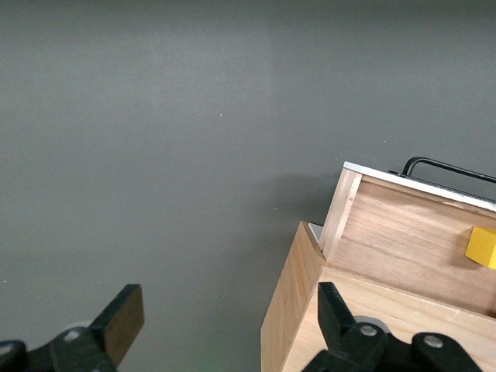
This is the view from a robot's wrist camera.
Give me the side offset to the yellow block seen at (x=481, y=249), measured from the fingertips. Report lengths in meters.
Best guess: 0.345 m right.
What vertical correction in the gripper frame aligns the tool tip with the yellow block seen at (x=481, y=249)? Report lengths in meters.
The up/down move of the end effector in its own frame that lines it up with the yellow block seen at (x=481, y=249) is 0.049 m down.
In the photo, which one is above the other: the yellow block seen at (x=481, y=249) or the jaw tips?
The yellow block seen at (x=481, y=249) appears above the jaw tips in the photo.
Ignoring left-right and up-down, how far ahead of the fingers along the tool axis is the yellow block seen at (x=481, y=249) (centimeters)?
The yellow block seen at (x=481, y=249) is 26.4 cm ahead.
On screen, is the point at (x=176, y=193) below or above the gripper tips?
In the photo, the point at (x=176, y=193) is above the gripper tips.
